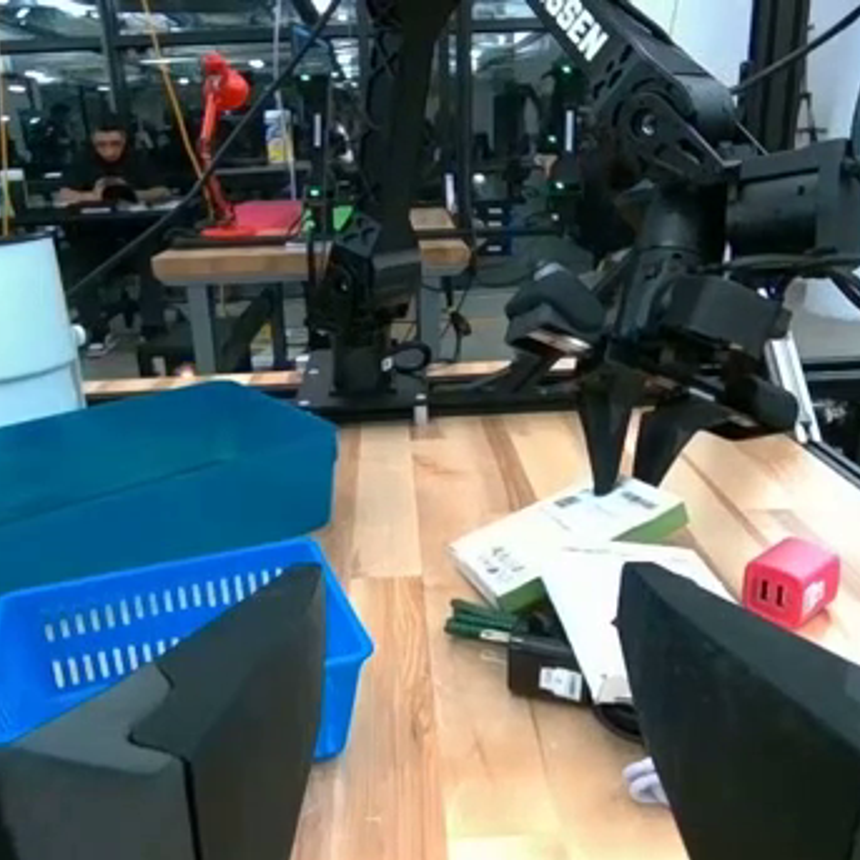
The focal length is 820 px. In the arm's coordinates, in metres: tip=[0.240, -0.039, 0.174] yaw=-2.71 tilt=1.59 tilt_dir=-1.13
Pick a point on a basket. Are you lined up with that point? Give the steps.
Basket: pixel (86, 628)
Spot straight below the gripper: below the picture
Offset right in the picture ~ -0.171 m
Offset up in the picture ~ 0.245 m
Picture right, in the arm's axes = (cos(yaw), sin(yaw)) = (cos(-2.71), sin(-2.71)) = (-0.908, -0.418)
Picture up, in the arm's axes = (-sin(yaw), cos(yaw)) = (0.418, -0.908)
Move = offset right * picture right + offset up * picture up = -0.171 * (-0.908, -0.418) + 0.245 * (0.418, -0.908) = (0.258, -0.151) m
Goal = tip + move = (0.240, -0.039) + (0.258, -0.151) = (0.498, -0.190) m
Distance to move = sqrt(0.258**2 + (-0.151)**2) = 0.299 m
Lined up (within 0.02 m)? 0.299 >= 0.02, so no
